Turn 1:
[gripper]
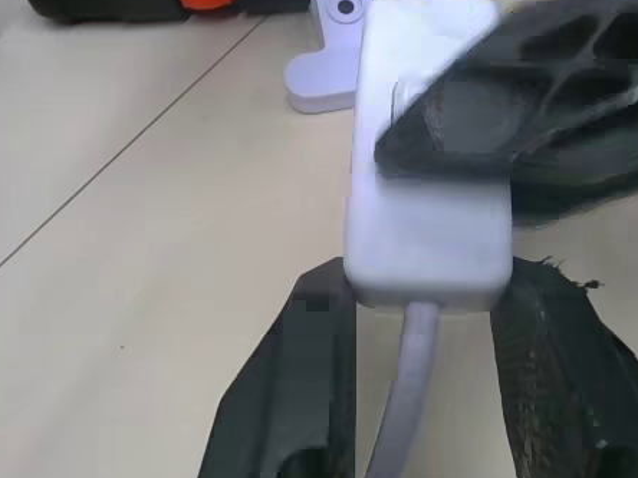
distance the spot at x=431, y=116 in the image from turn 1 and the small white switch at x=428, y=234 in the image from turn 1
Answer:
Best guess: 1.7 cm.
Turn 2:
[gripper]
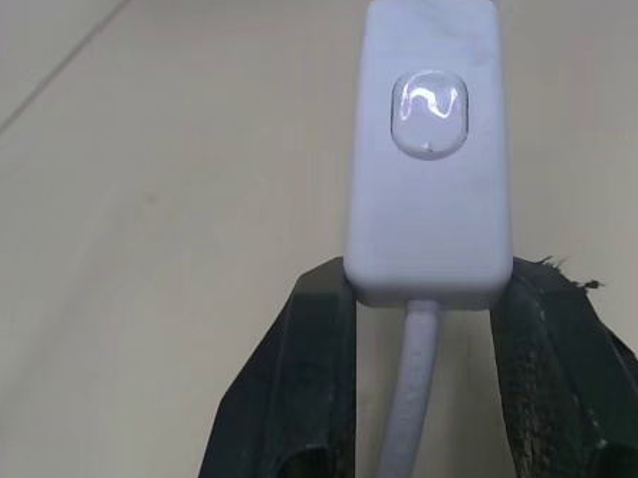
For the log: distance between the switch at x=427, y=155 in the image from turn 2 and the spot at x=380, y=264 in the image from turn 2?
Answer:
I'd say 1.8 cm.
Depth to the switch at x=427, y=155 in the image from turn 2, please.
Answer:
Looks like 8.4 cm.
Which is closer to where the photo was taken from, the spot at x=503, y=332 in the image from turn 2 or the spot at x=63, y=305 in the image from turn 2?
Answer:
The spot at x=503, y=332 in the image from turn 2 sits closer.
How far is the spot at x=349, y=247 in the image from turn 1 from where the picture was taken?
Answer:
Roughly 8.4 cm from the viewpoint.
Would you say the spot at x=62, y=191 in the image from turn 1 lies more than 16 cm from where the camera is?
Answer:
Yes.
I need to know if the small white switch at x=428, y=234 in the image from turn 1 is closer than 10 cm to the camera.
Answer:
Yes.
